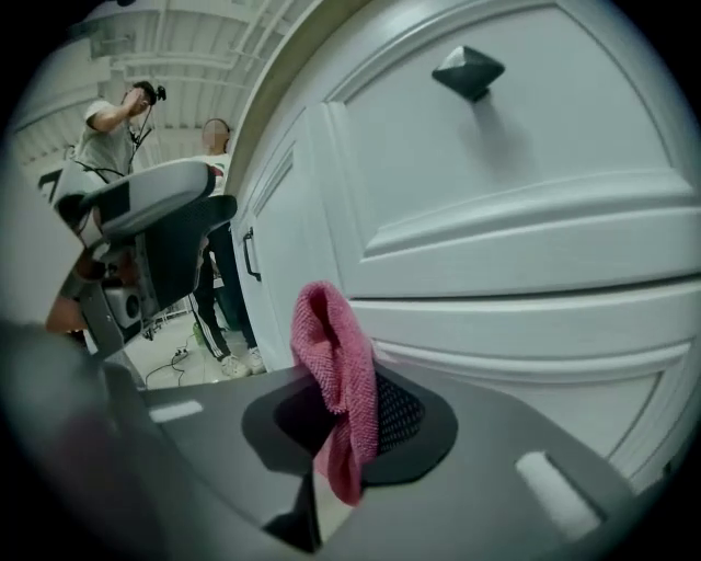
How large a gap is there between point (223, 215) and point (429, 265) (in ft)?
0.597

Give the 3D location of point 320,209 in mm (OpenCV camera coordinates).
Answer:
(-31, -67, 152)

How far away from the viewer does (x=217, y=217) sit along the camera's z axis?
129 millimetres

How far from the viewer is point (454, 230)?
3.07 inches

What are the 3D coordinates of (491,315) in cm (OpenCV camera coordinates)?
(7.2, 1.9, 7.0)

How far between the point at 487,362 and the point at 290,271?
0.239 m

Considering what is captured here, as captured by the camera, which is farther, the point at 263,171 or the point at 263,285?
the point at 263,285

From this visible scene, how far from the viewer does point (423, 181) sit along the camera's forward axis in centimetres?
8.7

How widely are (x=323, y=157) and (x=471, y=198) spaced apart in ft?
0.427

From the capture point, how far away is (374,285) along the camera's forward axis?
125 millimetres

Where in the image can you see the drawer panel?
(516, 208)

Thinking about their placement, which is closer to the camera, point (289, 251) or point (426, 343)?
point (426, 343)

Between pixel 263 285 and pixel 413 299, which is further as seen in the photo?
pixel 263 285

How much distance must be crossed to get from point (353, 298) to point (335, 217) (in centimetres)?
7.4

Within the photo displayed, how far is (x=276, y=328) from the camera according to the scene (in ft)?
1.155

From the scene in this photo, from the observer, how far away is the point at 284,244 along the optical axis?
23.5 cm

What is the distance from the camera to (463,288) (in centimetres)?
8.0

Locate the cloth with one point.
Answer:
(338, 382)

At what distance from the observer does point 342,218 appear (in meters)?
0.134
